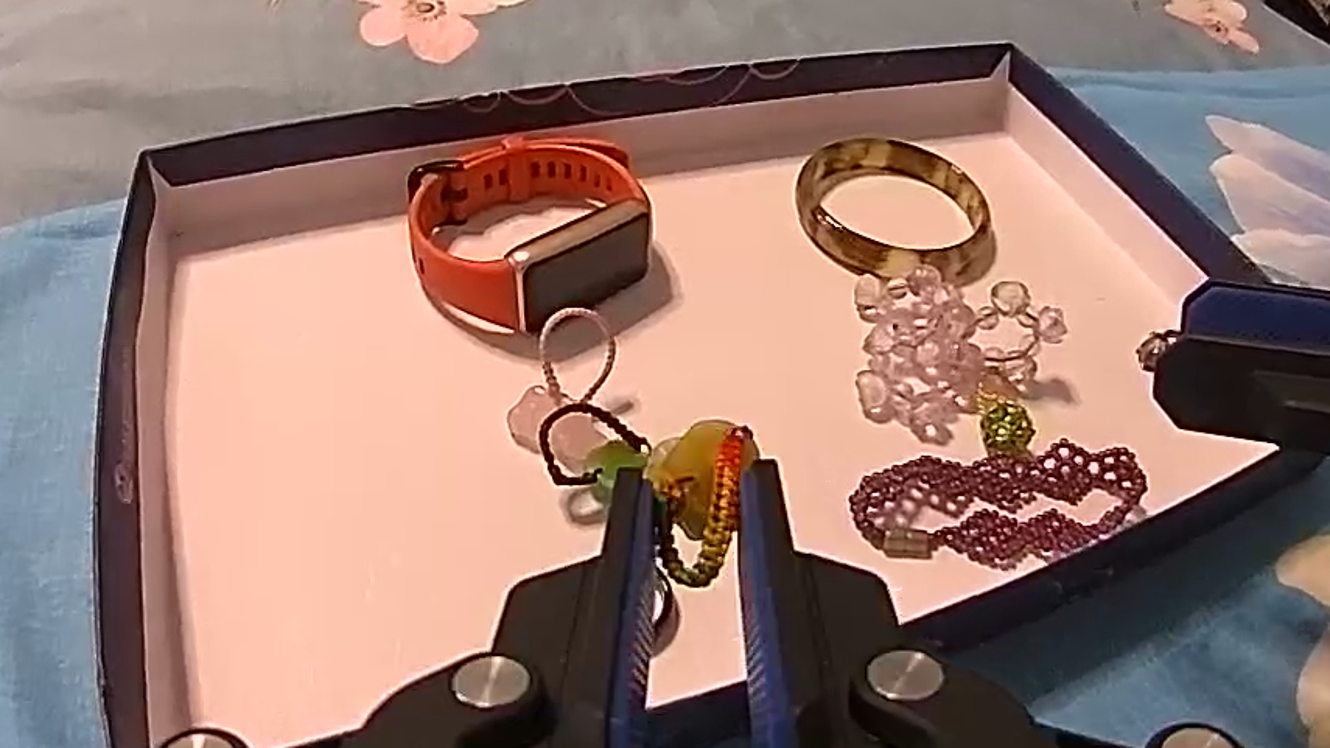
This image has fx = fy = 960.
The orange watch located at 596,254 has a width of 6.2cm.
